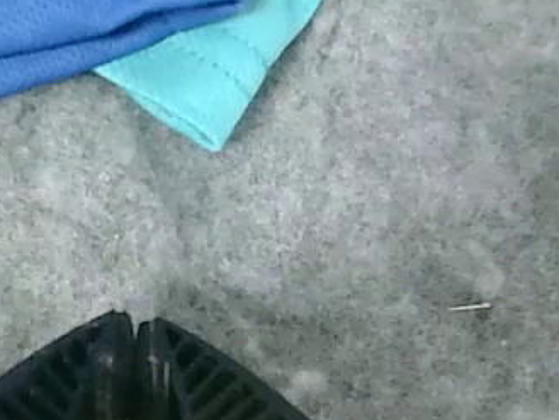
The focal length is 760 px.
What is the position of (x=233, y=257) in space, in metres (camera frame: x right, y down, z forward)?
(-0.009, 0.009, 0.144)

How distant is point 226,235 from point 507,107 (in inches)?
2.50

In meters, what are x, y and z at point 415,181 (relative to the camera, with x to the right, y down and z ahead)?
(0.027, -0.006, 0.156)

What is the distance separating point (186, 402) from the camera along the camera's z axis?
111mm

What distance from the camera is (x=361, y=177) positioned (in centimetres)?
15.4

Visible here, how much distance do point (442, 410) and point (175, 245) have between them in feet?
0.199

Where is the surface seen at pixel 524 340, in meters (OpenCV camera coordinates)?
(0.048, 0.026, 0.157)

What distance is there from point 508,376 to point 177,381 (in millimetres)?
72

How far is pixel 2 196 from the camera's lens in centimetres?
13.6

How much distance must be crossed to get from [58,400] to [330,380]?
5.9 cm

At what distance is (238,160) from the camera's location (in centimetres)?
15.0

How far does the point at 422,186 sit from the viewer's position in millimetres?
157

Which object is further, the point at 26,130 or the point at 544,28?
the point at 544,28

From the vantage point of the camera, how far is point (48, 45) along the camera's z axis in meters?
0.141

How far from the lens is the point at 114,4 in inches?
5.62

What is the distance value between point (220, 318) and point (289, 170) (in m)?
0.031

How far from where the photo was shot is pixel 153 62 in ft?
0.478

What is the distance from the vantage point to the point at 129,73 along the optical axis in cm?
14.5

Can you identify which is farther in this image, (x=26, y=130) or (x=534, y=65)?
(x=534, y=65)
